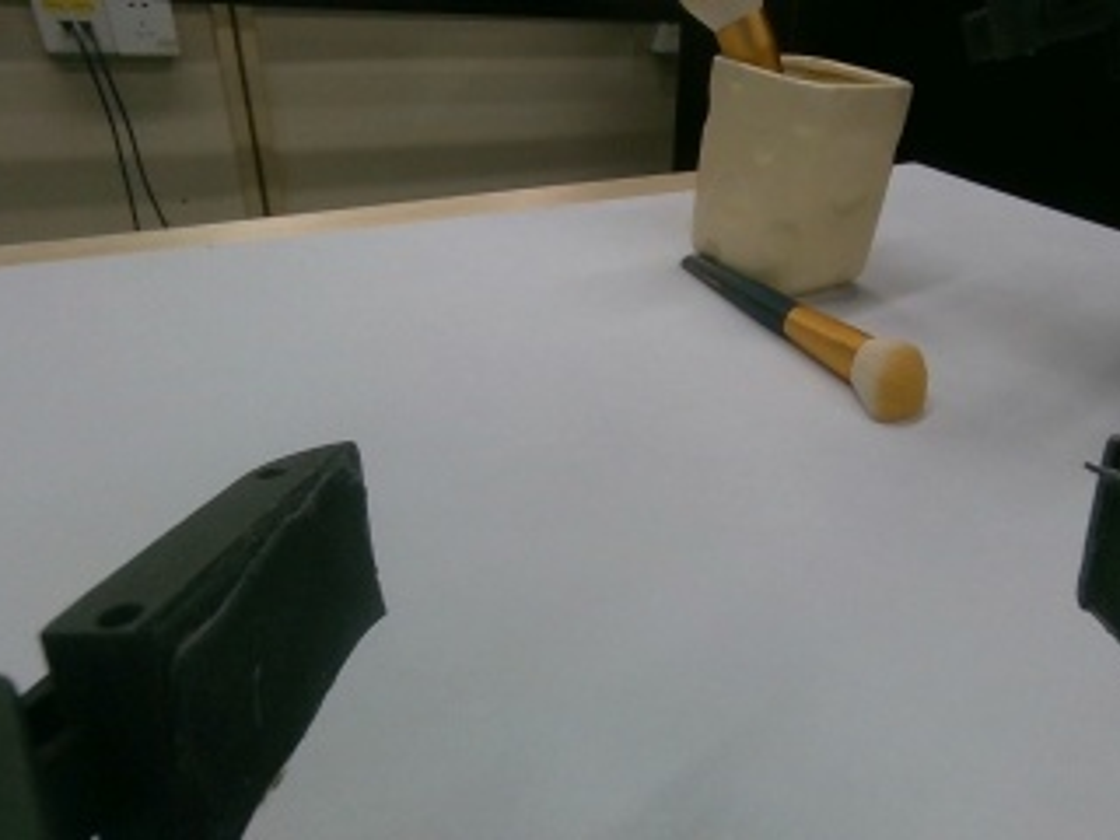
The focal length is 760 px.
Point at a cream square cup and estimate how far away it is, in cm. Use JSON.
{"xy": [803, 131], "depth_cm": 35.3}
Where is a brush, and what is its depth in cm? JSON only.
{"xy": [876, 362], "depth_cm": 31.2}
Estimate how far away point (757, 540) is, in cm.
24.2
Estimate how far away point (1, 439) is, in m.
0.24
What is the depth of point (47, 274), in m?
0.34
